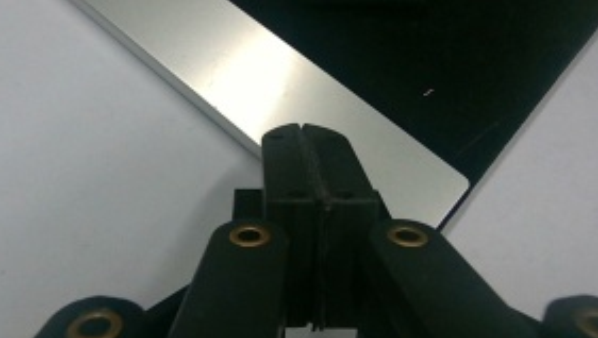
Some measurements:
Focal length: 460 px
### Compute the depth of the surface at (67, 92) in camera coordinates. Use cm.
11.9 cm

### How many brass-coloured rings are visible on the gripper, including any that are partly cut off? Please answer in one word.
Four

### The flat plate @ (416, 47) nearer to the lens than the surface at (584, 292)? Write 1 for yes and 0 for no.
0

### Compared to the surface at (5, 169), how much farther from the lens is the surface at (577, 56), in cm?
4.4 cm

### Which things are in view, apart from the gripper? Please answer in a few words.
A flat black and silver object on a white surface

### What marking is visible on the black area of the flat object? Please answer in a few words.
A small, pale mark

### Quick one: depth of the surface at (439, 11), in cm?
14.7 cm

